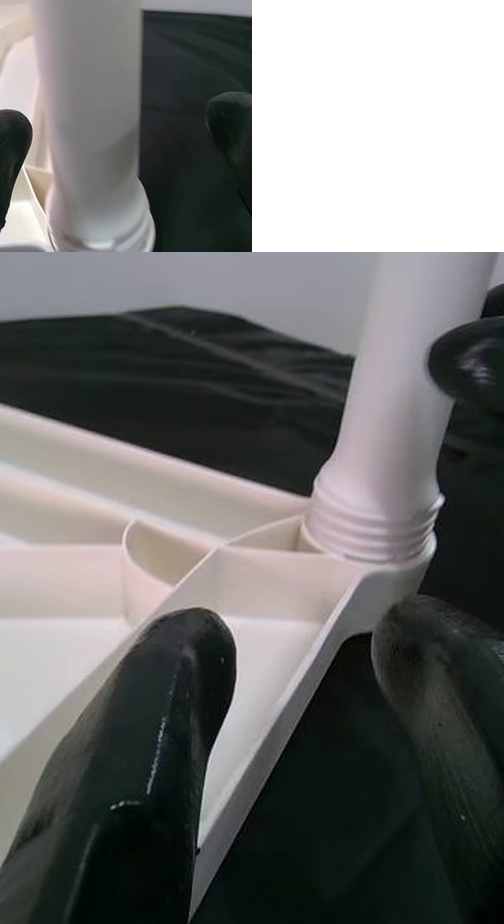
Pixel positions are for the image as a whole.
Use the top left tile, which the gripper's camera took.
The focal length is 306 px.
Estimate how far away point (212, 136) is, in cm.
9.8
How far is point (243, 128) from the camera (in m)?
0.080
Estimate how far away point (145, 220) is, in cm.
13.5
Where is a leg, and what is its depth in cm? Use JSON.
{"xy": [88, 74], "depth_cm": 9.0}
